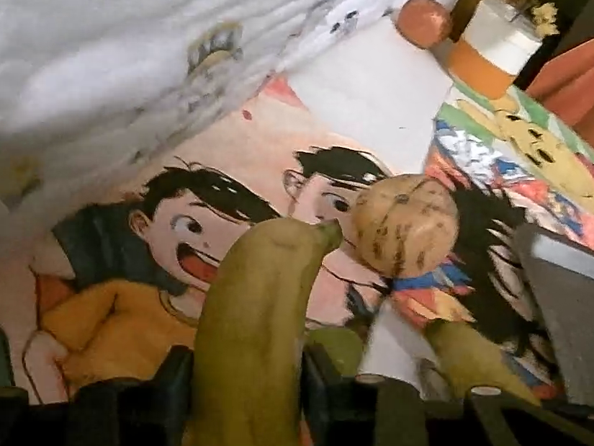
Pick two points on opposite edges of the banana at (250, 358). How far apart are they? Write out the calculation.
Actual size ≈ 2.8 cm
Edge pixels: (194, 350), (300, 365)
Apparent size = √((300 - 194)² + (365 - 350)²) = 107 px
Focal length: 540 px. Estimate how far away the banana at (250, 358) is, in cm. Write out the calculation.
Distance from the camera = focal length · actual size / apparent size = 540 · 2.8 / 107 = 14.1 cm
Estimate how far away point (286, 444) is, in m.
0.121
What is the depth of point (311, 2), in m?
0.229
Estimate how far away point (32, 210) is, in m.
0.147
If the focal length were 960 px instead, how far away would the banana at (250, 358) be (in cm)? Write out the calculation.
Distance from the camera = focal length · actual size / apparent size = 960 · 2.8 / 107 = 25.1 cm
